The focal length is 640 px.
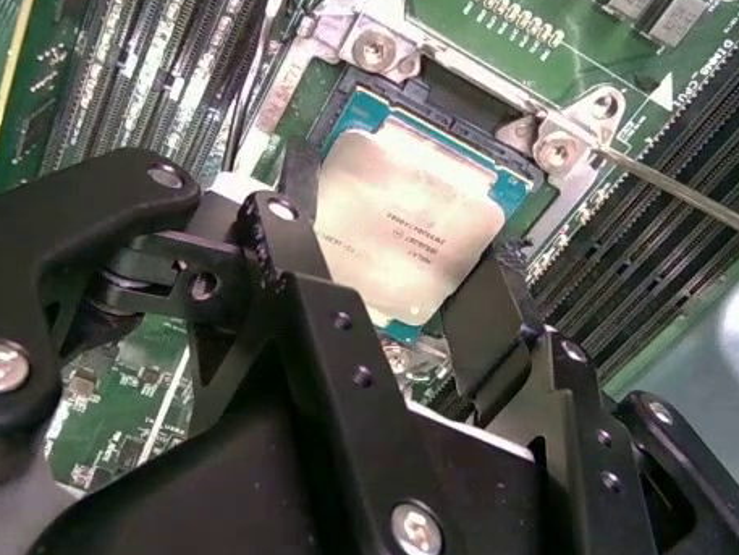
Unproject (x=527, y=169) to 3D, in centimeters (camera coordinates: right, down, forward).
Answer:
(3.6, -2.4, 14.5)

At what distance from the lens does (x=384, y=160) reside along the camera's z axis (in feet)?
0.442

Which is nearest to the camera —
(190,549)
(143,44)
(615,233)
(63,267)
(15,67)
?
(190,549)

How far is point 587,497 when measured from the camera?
81 mm

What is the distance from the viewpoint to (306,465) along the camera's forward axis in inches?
2.79

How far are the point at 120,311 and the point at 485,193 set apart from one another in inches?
3.20

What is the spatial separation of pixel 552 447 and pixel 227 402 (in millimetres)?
48

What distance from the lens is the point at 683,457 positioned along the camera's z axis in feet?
0.346

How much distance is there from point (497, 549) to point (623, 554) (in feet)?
0.049

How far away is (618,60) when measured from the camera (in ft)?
0.441

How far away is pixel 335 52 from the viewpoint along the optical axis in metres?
0.131

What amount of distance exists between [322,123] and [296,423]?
0.082m

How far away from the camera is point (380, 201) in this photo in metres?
0.140

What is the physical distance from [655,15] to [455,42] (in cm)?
3.9

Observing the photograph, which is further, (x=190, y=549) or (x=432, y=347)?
(x=432, y=347)

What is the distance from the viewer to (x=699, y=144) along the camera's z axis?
0.469 ft

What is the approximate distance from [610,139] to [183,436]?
0.490ft

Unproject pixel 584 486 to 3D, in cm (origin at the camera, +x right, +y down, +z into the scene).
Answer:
(2.7, 2.7, 8.3)

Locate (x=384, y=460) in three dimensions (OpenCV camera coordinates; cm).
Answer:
(0.1, 1.9, 6.8)

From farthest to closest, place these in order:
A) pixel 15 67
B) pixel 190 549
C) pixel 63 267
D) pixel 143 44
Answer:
pixel 143 44 > pixel 15 67 > pixel 63 267 > pixel 190 549

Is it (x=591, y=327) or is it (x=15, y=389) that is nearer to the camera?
(x=15, y=389)

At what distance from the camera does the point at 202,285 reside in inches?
4.07

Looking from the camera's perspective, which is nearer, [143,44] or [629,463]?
[629,463]
